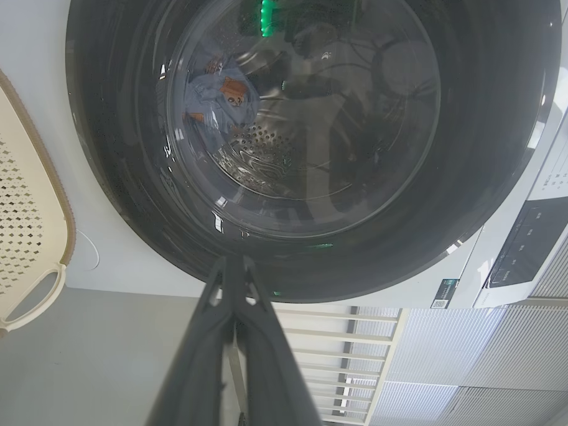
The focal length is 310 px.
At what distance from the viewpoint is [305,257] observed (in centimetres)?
39.6

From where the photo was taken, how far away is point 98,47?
0.256m

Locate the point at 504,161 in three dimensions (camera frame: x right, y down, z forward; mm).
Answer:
(196, -46, 293)

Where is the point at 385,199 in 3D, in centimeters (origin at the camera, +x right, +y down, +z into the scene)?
(11.5, -1.5, 36.6)

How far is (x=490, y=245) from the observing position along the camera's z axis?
419 mm

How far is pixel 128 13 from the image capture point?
0.244 m

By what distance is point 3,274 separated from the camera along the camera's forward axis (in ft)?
1.104

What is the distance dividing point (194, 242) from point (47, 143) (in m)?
0.225

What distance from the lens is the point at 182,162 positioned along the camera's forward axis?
1.181 ft

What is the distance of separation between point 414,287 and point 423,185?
0.596 feet

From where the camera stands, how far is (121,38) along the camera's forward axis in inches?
10.02

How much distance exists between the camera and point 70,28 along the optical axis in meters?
0.247

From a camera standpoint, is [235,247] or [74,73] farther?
[235,247]

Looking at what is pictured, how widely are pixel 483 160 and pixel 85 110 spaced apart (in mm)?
391

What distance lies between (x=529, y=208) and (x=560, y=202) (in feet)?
0.118

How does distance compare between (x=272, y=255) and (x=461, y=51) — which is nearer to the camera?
(x=461, y=51)

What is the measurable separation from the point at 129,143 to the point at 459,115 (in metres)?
0.327

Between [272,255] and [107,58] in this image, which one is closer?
[107,58]

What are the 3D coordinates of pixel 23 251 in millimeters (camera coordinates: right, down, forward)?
(-351, 53, 363)

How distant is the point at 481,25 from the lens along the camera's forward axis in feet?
0.828

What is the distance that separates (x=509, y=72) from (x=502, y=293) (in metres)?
0.342
